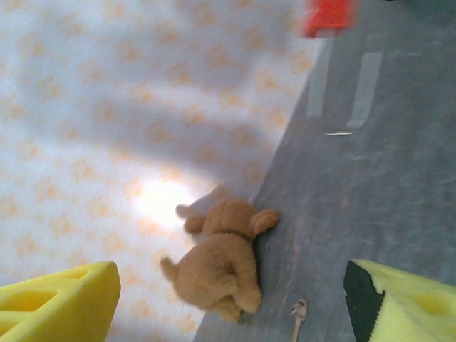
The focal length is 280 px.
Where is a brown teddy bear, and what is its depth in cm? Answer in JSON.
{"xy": [221, 263], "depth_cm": 46.9}
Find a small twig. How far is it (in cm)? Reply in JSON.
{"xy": [297, 313], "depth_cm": 35.2}
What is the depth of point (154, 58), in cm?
62.6
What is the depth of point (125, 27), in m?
0.61
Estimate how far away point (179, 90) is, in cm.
64.2
